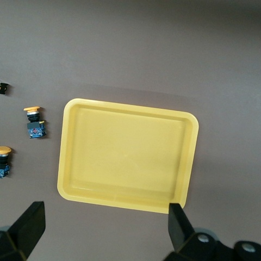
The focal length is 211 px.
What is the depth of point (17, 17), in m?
0.53
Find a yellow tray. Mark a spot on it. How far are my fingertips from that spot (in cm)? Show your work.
Where the fingertips would meet: at (109, 208), depth: about 16.4 cm
Yellow tray: at (127, 155), depth: about 55.4 cm
Ahead = object depth - fingertip depth = 55.4 - 16.4 = 39.0 cm
Right of the fingertips: about 2.2 cm
Down from the fingertips: about 0.3 cm
Distance = sqrt(ahead^2 + right^2 + down^2) = sqrt(39.0^2 + 2.2^2 + 0.3^2) = 39.1 cm
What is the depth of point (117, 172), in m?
0.56
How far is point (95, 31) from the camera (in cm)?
52.2
